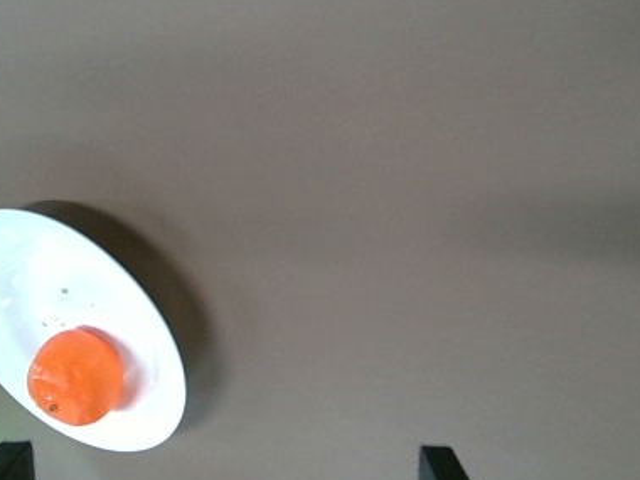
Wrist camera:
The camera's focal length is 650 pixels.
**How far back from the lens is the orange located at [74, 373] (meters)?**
0.485 m

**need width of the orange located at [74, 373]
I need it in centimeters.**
7.0 cm

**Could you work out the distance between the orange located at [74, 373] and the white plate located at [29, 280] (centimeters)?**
9.2 cm

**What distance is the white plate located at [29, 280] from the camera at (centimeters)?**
52.7 cm

